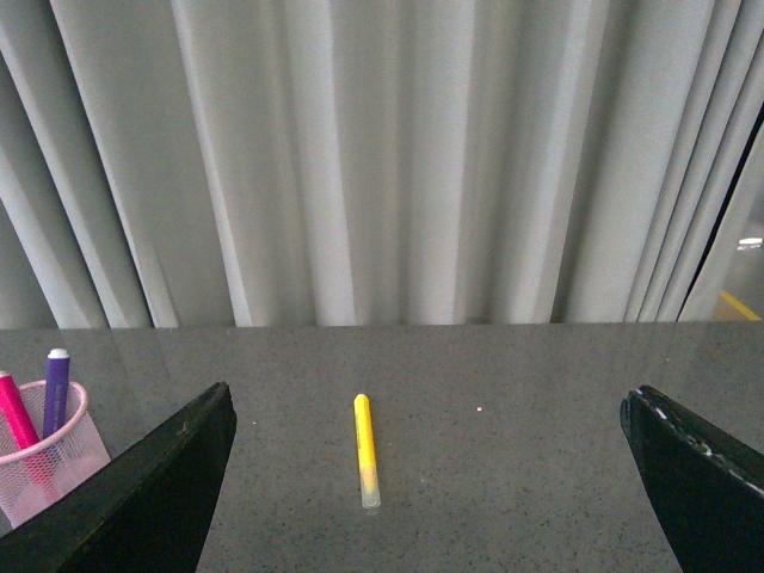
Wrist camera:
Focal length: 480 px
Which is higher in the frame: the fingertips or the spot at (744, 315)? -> The spot at (744, 315).
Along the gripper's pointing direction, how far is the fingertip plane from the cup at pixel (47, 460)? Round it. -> 0.17 meters.
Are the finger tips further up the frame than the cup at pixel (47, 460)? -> Yes.
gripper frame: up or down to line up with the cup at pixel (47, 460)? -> Down.
